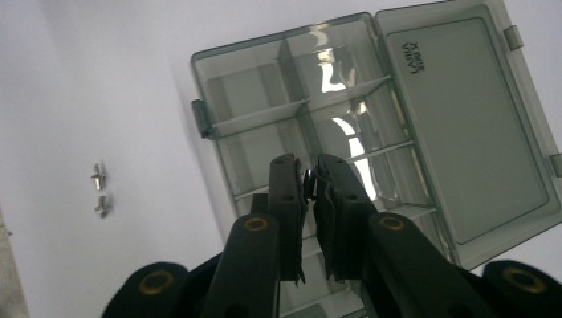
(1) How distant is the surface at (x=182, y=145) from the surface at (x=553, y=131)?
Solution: 32.6 centimetres
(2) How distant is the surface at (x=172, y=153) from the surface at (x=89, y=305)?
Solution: 12.3 centimetres
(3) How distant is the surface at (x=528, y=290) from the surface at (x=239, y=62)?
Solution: 21.1 centimetres
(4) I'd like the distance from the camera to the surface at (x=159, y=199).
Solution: 21.5 centimetres
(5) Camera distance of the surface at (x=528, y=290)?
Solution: 5.0 centimetres
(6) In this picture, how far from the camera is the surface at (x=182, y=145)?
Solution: 22.1 centimetres
